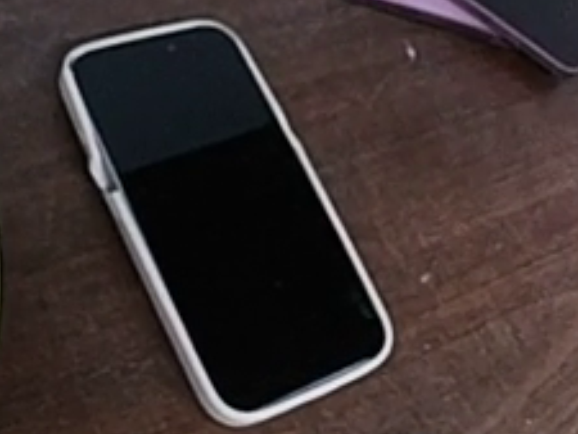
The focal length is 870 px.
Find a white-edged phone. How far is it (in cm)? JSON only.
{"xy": [276, 319], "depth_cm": 29.4}
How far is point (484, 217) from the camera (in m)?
0.36
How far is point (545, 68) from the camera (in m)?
0.42
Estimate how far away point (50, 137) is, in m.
0.31
